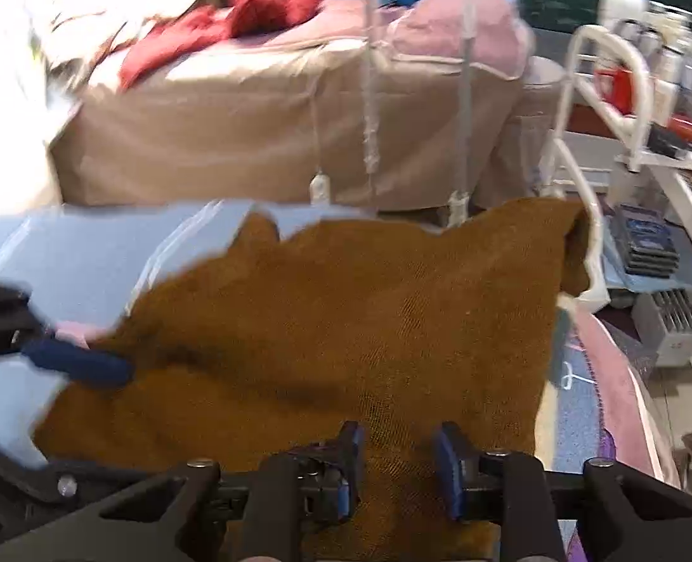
How far does the tan-covered bed at (x=273, y=113) sit from pixel (x=651, y=180)? No need to be exact. Reply in plain English.
Answer:
The straight-line distance between pixel (x=651, y=180) and the tan-covered bed at (x=273, y=113) is 34 inches.
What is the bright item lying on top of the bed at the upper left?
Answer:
A crumpled red cloth
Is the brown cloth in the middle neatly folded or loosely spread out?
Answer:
Loosely spread out and rumpled
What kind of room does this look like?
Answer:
A cluttered room with beds
Next: pixel (x=71, y=439) or the tan-covered bed at (x=273, y=113), which is closer to the camera? Reply in plain English.
Answer:
From the camera's viewpoint, the closer of pixel (x=71, y=439) and the tan-covered bed at (x=273, y=113) is pixel (x=71, y=439).
